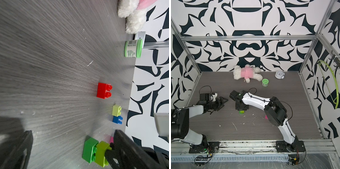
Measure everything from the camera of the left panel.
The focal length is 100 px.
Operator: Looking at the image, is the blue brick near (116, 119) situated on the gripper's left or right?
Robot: Right.
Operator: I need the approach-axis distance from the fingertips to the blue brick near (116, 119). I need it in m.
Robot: About 0.208 meters.
